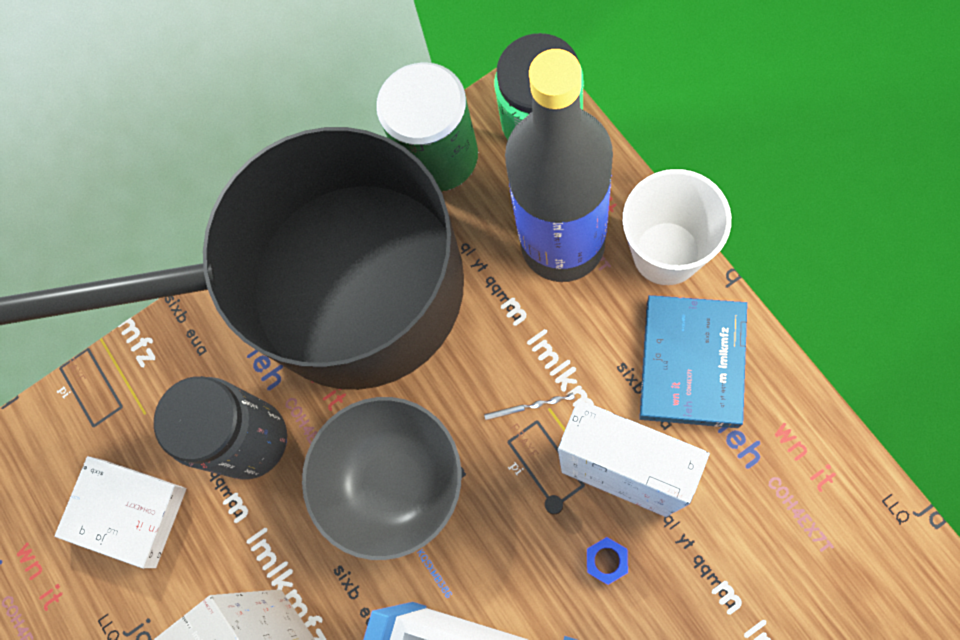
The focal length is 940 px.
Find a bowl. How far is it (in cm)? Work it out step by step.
Pixel: (381, 478)
Endpoints: (381, 397), (381, 559)
Size in pixels = 559 − 397 = 162 px
True size ≈ 13.0 cm
Distance from the camera = focal length × true size ÷ size in pixels = 940 × 13.0 ÷ 162 = 75.4 cm
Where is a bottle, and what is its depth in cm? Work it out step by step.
Pixel: (559, 174)
Endpoints: (505, 161), (611, 169)
Size in pixels = √((611 − 505)² + (169 − 161)²) = 106 px
True size ≈ 7.4 cm
Distance from the camera = focal length × true size ÷ size in pixels = 940 × 7.4 ÷ 106 = 65.6 cm
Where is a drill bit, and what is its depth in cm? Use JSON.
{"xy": [525, 407], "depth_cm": 80.2}
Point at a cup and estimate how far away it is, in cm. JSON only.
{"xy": [675, 225], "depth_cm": 83.0}
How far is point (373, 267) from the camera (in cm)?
84.9
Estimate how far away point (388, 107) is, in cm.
77.0
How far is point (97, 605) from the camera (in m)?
0.801
